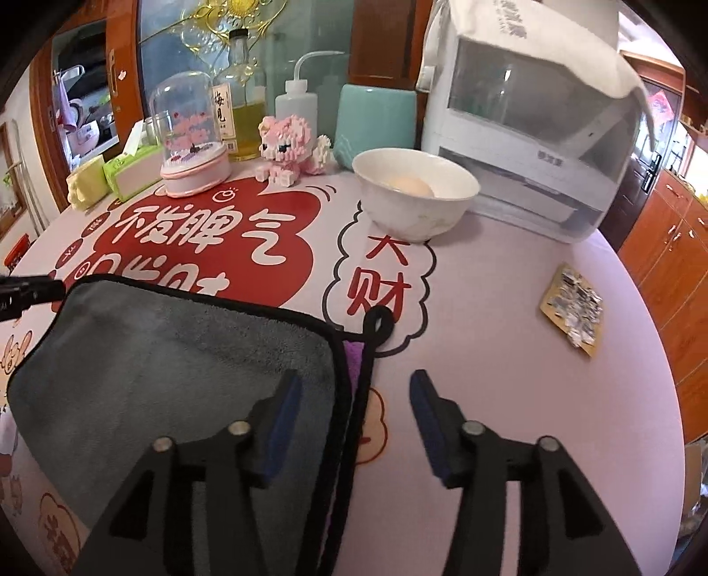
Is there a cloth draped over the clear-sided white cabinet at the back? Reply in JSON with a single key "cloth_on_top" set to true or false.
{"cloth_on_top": true}

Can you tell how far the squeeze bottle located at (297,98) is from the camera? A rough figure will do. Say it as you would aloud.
two hundred ninety-one millimetres

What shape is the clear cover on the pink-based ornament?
A rounded dome

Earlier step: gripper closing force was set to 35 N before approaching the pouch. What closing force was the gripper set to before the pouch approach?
It was set to 35 N.

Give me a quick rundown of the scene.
A table with a printed cover of red and white Chinese lettering holds a grey pouch with black trim in front. Behind it are a bowl, a pink figurine, bottles, a teal container and a white cabinet with clear panels, with a small gold and silver packet off to the right. Black gripper fingers show at the bottom, and wooden cabinets stand in the background.

